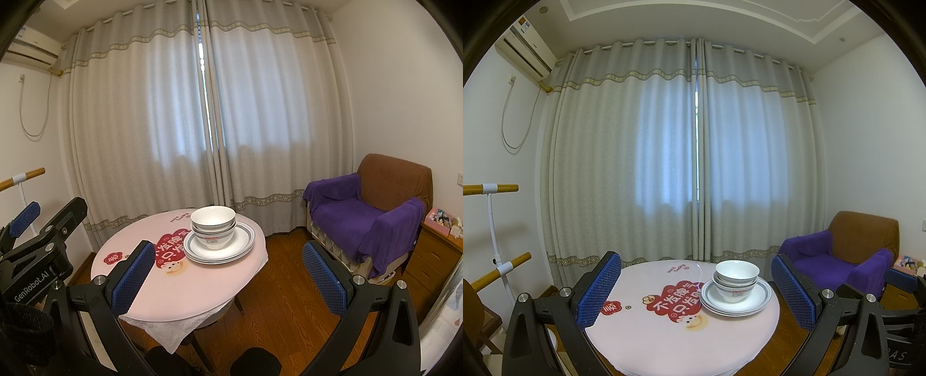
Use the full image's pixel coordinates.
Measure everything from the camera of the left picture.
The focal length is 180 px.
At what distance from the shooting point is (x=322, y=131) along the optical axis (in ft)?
4.449

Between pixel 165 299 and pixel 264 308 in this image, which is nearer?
pixel 165 299

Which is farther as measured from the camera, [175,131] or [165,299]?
[175,131]

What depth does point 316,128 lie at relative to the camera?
4.412 feet

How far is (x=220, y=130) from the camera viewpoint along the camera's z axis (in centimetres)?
123.6

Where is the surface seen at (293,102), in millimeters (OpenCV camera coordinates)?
(533, -734, 1262)

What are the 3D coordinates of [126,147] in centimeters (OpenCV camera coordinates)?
(-76.8, -34.6, 116.5)

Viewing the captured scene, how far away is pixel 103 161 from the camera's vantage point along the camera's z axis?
1.154m

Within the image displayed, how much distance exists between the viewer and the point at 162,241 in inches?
21.91

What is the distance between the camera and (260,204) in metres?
1.465

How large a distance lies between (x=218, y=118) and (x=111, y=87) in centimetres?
91.2

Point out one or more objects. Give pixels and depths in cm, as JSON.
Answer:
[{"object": "pink desk", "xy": [185, 286], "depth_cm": 36.6}]

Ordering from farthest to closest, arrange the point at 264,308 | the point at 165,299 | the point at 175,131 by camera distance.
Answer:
the point at 175,131, the point at 264,308, the point at 165,299

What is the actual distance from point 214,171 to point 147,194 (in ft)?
1.798

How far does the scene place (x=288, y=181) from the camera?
1425 millimetres

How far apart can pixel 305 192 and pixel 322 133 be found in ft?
1.808

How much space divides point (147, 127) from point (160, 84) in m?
0.340

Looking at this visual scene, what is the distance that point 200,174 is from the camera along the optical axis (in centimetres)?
131.5
